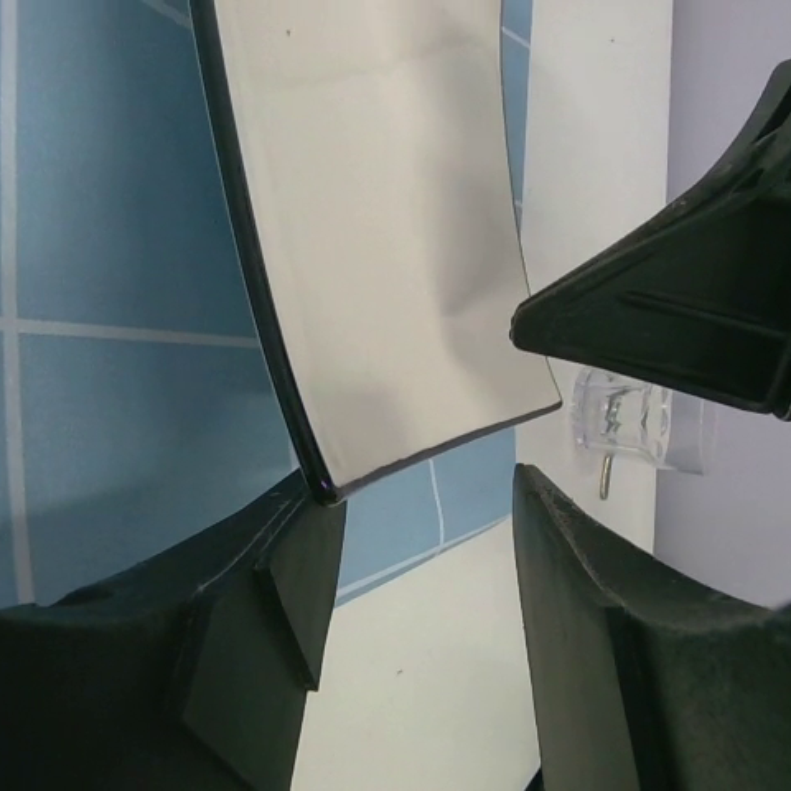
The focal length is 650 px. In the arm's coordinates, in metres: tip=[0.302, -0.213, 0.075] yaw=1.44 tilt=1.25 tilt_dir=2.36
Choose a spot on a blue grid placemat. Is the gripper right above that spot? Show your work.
Blue grid placemat: at (112, 198)
Where the gripper would land: (229, 454)
Error right in the picture ≈ -0.036 m
Error up in the picture ≈ 0.063 m
Picture right, in the arm's axes = (cos(yaw), sin(yaw)) = (cos(1.44), sin(1.44)) = (0.130, 0.991)
Picture up, in the arm's axes = (-sin(yaw), cos(yaw)) = (-0.991, 0.130)
Move = error right × picture right + error up × picture up = -0.036 × (0.130, 0.991) + 0.063 × (-0.991, 0.130) = (-0.067, -0.027) m
New position = tip + move = (0.302, -0.213) + (-0.067, -0.027) = (0.235, -0.240) m
Length of the move = √((-0.067)² + (-0.027)²) = 0.072 m
Lined up (within 0.02 m)? 0.072 ≥ 0.02, so no
